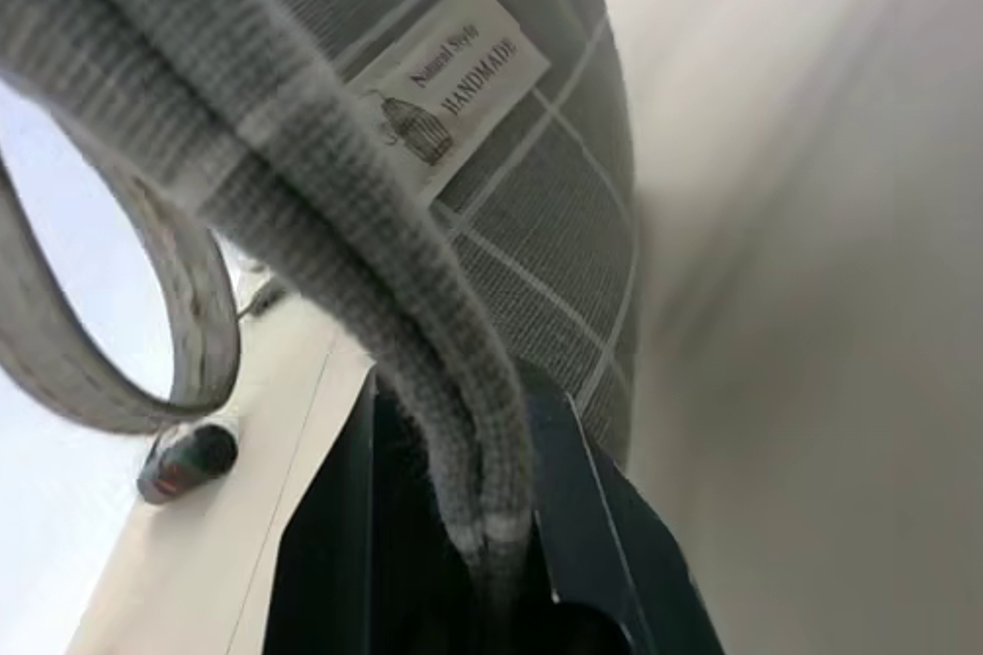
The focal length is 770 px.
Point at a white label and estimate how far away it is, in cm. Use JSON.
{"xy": [446, 83], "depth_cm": 12.5}
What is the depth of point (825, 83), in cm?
20.6
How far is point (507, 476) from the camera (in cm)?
5.9
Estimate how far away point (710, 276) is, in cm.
19.8
